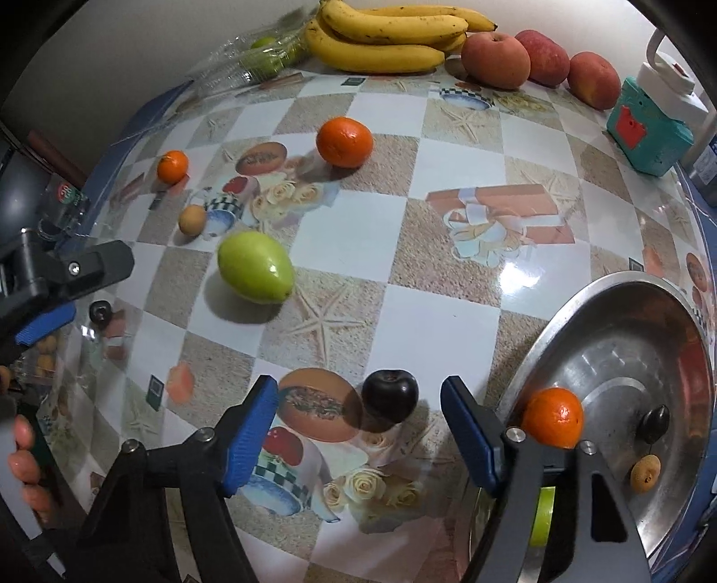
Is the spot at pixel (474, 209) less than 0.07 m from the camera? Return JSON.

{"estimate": false}

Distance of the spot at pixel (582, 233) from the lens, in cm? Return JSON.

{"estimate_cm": 13.7}

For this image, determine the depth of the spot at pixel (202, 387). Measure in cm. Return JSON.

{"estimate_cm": 15.9}

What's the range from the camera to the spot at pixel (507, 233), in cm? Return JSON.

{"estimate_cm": 14.8}

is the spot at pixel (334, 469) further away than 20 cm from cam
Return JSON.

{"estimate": false}

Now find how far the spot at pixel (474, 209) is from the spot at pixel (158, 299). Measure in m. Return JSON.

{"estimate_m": 0.249}

